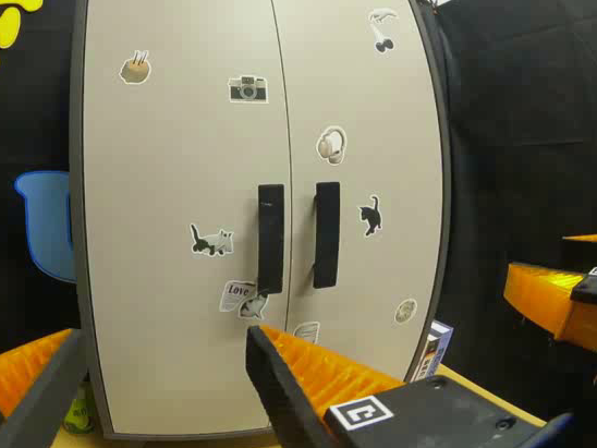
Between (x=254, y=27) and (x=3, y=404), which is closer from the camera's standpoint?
(x=3, y=404)

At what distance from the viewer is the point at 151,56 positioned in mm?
350

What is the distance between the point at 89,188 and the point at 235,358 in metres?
0.331

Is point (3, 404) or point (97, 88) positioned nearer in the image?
point (3, 404)

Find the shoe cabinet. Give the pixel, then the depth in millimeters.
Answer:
(230, 185), 412 millimeters

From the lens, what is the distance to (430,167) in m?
0.512

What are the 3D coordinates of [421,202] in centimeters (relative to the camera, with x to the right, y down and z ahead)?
(19.1, -2.9, 51.4)

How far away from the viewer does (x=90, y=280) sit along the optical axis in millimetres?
371

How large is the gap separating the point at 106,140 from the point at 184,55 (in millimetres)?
158

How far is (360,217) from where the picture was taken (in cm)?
47.9

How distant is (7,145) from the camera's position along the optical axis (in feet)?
1.892

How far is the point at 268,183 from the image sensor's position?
0.428 meters

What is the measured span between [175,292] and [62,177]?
49.7cm

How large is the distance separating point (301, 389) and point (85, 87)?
41.5 centimetres

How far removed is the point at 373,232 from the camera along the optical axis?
49.1 centimetres

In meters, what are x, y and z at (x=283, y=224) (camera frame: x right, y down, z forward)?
(-0.017, 0.000, 0.405)

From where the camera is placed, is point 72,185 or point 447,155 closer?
point 72,185

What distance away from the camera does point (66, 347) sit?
0.113 m
